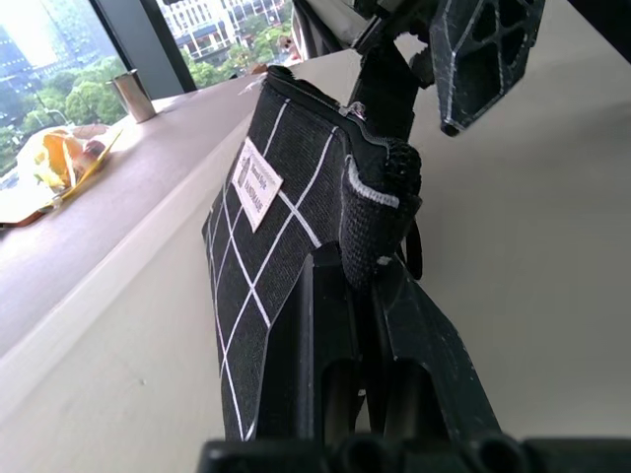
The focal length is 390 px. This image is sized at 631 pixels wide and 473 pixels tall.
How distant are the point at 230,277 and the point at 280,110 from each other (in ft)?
0.25

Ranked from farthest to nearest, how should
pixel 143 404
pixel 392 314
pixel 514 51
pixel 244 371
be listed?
pixel 143 404, pixel 244 371, pixel 514 51, pixel 392 314

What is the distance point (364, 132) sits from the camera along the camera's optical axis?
0.09 meters

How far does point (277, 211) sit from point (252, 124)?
6.8 cm

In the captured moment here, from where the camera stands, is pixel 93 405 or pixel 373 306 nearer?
pixel 373 306

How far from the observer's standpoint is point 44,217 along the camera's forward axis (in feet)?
1.46

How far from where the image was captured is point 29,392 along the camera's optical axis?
21.3 centimetres

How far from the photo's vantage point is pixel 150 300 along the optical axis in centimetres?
24.5

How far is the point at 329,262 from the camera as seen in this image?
0.256ft

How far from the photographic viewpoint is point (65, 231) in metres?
0.39

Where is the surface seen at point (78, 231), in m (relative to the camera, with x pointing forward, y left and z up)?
(0.377, 0.229, 0.008)

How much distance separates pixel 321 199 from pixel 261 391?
73mm

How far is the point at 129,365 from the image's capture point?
20.4 cm

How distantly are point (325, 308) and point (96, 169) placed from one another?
0.55 metres

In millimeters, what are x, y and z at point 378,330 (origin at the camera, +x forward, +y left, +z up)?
(66, -11, -15)

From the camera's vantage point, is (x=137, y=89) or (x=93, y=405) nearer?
(x=93, y=405)

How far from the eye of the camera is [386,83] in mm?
184

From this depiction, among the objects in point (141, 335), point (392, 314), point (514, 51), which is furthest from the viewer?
point (141, 335)

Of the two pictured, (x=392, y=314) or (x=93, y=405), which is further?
(x=93, y=405)

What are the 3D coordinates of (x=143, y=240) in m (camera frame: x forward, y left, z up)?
(0.313, 0.137, -0.001)

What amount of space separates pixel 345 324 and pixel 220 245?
0.470 ft

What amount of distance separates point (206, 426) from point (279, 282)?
0.07 m

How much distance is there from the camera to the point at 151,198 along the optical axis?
382mm
